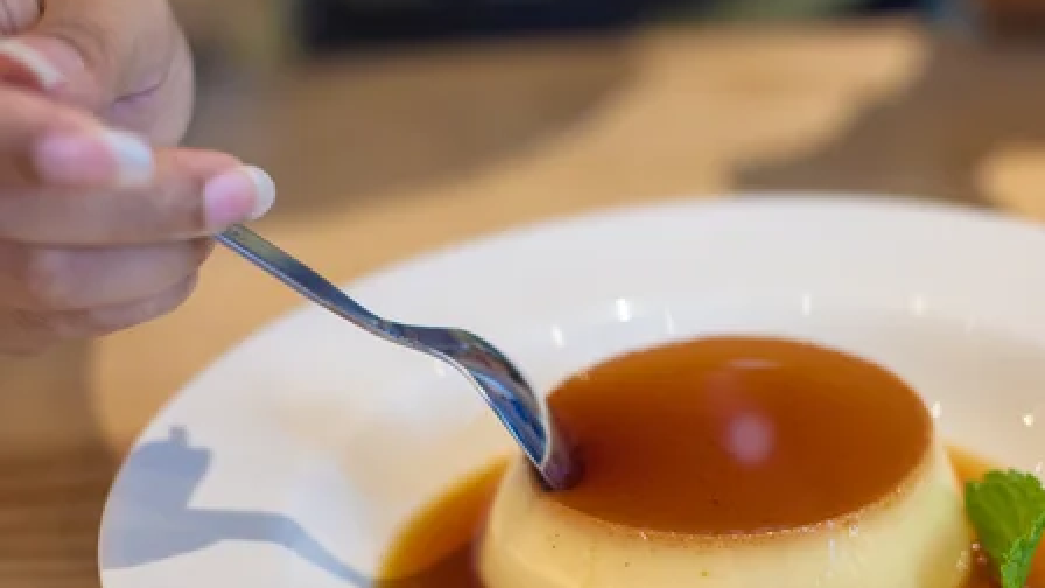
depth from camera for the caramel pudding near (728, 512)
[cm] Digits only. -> 35.7
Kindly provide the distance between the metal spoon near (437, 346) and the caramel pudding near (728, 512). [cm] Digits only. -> 5.4
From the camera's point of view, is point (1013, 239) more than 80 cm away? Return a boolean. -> False
